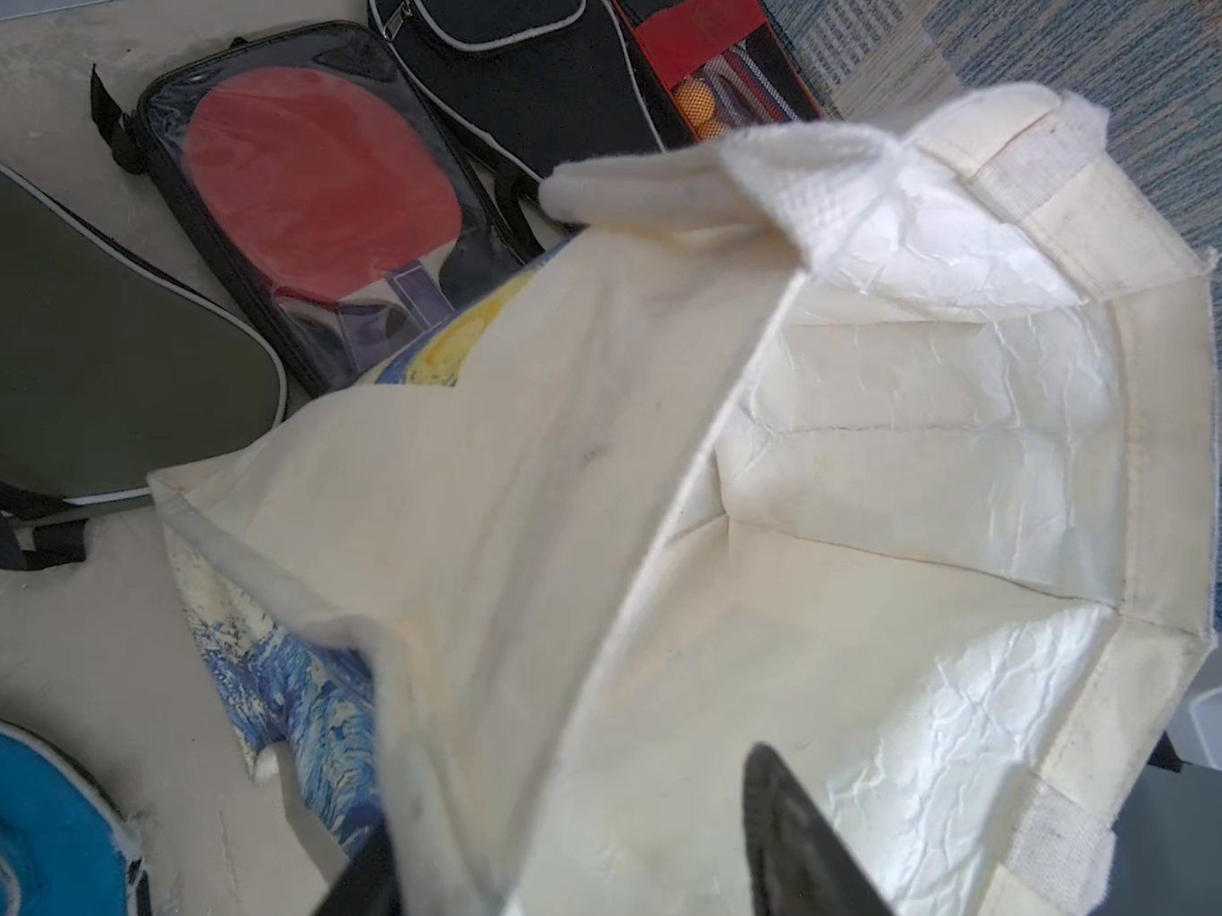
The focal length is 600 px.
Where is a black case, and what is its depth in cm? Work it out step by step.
Pixel: (336, 330)
Opposite edges: (202, 254), (411, 88)
Apparent size = √((411 - 202)² + (254 - 88)²) = 267 px
Actual size ≈ 17.5 cm
Distance from the camera = focal length × actual size / apparent size = 600 × 17.5 / 267 = 39.3 cm
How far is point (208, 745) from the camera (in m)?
0.31
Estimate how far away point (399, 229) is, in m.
0.40
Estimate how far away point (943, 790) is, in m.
0.23
